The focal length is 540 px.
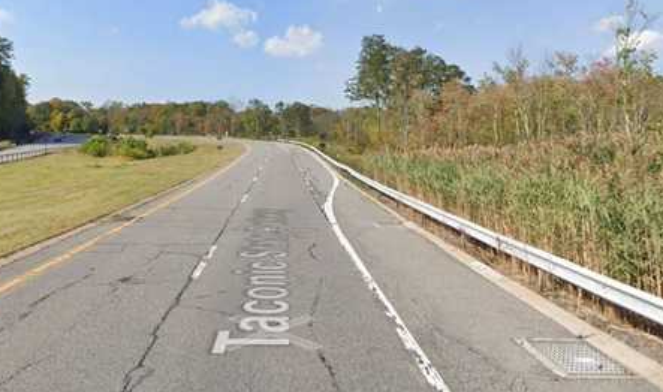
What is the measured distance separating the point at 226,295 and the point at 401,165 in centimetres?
1541

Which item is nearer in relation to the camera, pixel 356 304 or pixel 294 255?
pixel 356 304

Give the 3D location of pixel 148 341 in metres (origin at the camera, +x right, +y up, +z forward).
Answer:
(-1.76, -1.40, 5.36)

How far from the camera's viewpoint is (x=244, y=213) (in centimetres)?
1605

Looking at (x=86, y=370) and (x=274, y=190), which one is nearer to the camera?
(x=86, y=370)

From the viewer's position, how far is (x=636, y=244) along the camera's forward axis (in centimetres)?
655

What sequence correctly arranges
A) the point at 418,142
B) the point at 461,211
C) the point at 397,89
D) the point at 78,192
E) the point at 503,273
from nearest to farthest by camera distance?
the point at 503,273 < the point at 461,211 < the point at 78,192 < the point at 418,142 < the point at 397,89

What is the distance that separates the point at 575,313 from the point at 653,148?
6.89 meters

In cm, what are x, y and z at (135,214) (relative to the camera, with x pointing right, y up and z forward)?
(-552, -50, 1540)

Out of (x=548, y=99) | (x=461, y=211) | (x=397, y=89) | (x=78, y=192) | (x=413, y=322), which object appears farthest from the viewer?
(x=397, y=89)

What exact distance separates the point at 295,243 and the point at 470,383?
7013mm

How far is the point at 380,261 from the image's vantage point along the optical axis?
374 inches

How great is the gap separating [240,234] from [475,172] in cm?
602

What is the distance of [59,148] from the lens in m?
63.3

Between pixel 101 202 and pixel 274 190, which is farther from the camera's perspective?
pixel 274 190

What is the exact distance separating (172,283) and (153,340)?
2378 mm

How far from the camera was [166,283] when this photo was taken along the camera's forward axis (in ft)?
25.3

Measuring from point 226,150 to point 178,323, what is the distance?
64382 millimetres

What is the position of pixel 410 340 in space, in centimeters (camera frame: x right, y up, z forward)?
(80, -143, 542)

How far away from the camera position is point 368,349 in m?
5.18

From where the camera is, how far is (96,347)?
5.18 metres

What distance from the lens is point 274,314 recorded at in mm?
6282

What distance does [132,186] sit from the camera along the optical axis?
2444 centimetres
